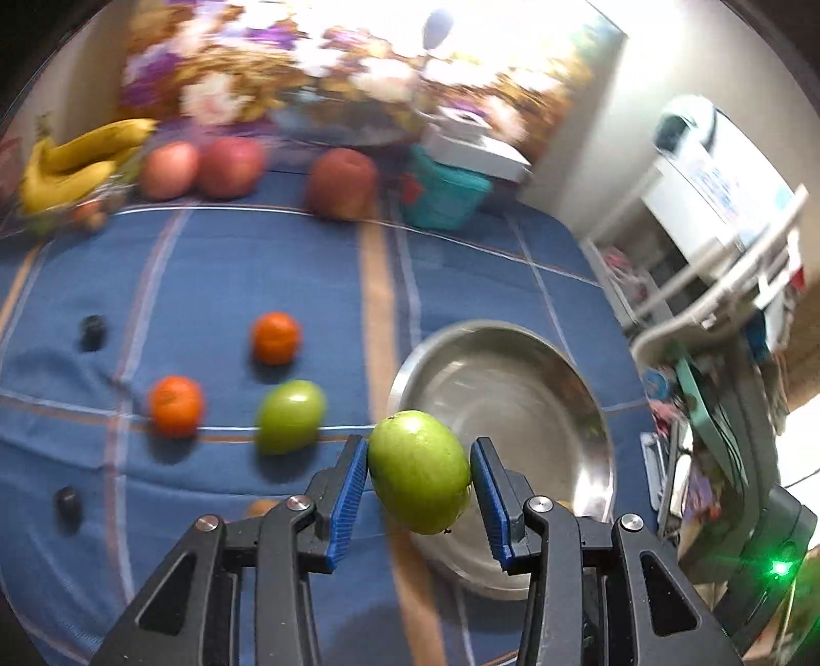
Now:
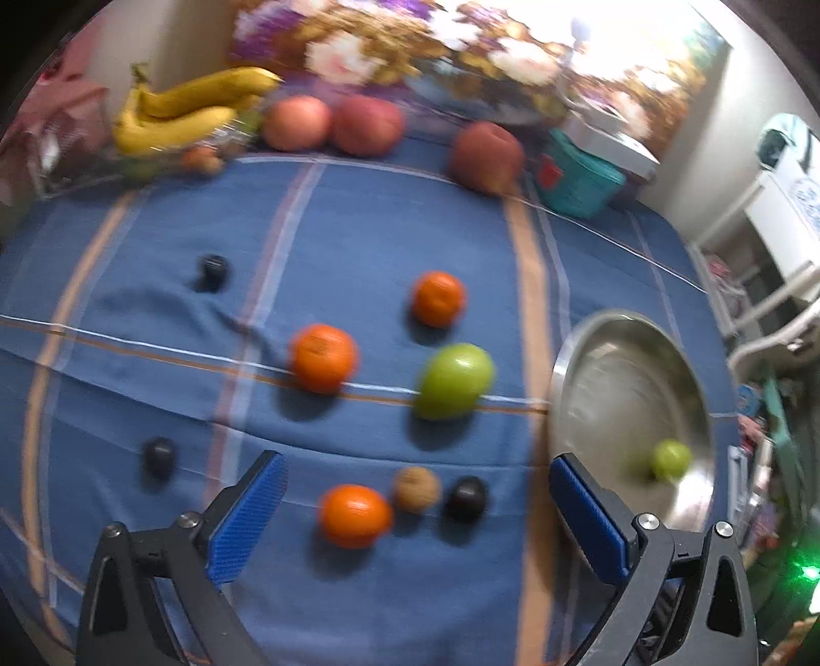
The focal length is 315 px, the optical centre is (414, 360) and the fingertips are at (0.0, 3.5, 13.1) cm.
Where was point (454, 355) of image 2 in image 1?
[285, 392]
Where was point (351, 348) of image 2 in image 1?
[197, 395]
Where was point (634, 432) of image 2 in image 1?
[510, 440]
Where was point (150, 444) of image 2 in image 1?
[60, 494]
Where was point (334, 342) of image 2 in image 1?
[181, 392]
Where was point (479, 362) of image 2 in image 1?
[309, 396]
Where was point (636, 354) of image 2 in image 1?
[502, 362]
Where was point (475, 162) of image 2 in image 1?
[327, 192]
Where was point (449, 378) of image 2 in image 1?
[280, 415]
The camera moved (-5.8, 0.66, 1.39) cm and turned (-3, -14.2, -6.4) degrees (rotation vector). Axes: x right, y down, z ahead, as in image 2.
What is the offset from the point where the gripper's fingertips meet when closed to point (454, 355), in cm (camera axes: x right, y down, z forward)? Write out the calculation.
Match in image 1: (285, 392)
Lens distortion: too large to triangulate
Depth by eye ≈ 18.1 cm
Right of the camera = (x - centre x) × depth / focal length = (454 - 414) × 18.1 / 315 = 2.3 cm
Down from the camera = (y - centre y) × depth / focal length = (355 - 360) × 18.1 / 315 = -0.3 cm
Offset = (right, down, depth) - fingertips = (2.3, -0.3, 18.1) - (0.0, 3.5, 13.1) = (2.3, -3.8, 5.0) cm
Between the fingers? no
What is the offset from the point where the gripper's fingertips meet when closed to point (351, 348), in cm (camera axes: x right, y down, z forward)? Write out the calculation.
Match in image 1: (197, 395)
Lens distortion: too large to triangulate
Depth by eye ≈ 17.8 cm
Right of the camera = (x - centre x) × depth / focal length = (351 - 414) × 17.8 / 315 = -3.6 cm
Down from the camera = (y - centre y) × depth / focal length = (348 - 360) × 17.8 / 315 = -0.7 cm
Offset = (right, down, depth) - fingertips = (-3.6, -0.7, 17.8) - (0.0, 3.5, 13.1) = (-3.6, -4.2, 4.7) cm
Between the fingers? no
